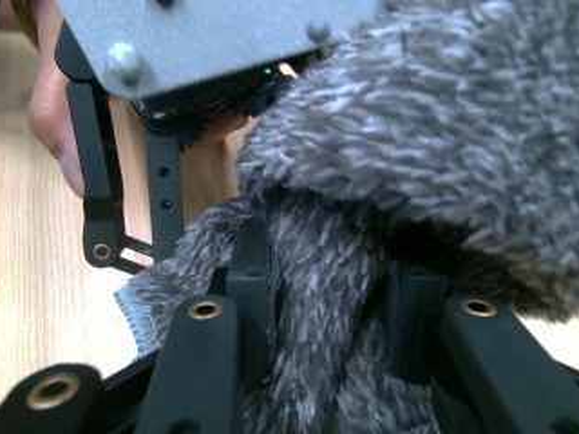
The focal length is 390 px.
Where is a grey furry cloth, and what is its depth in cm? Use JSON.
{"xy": [467, 122], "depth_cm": 6.5}
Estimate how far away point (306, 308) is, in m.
0.076
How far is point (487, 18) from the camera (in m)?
0.065
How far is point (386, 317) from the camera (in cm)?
7.8
